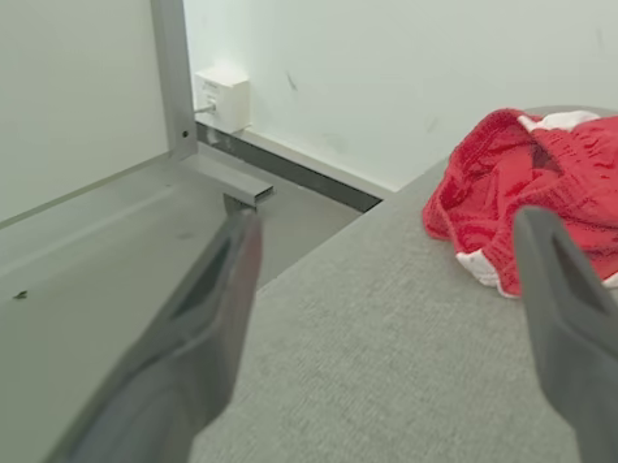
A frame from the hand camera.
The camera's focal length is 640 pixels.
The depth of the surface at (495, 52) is 29.7in.
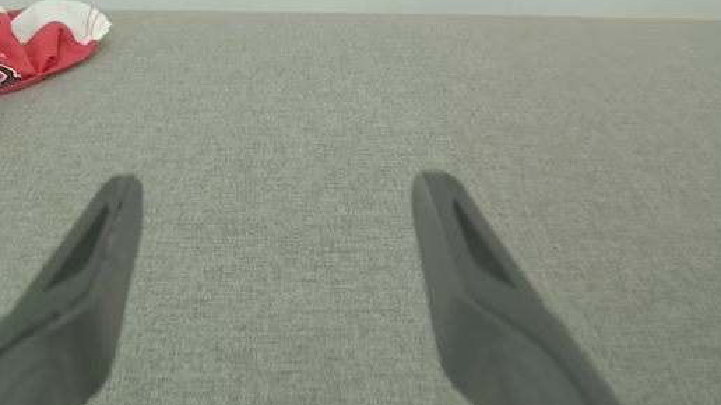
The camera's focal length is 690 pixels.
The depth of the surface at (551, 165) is 11.9in.
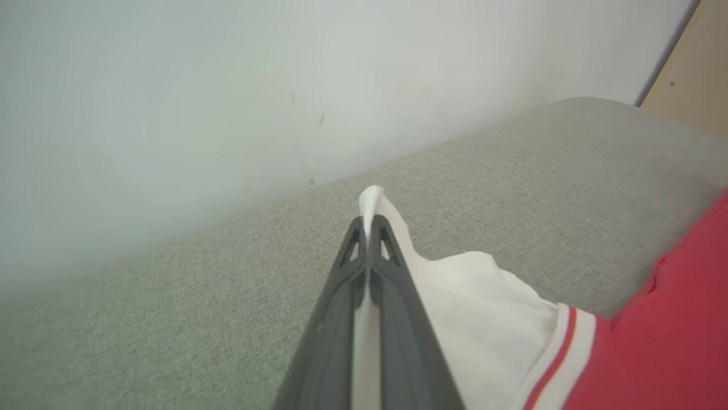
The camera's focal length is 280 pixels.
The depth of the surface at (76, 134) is 9.7in.
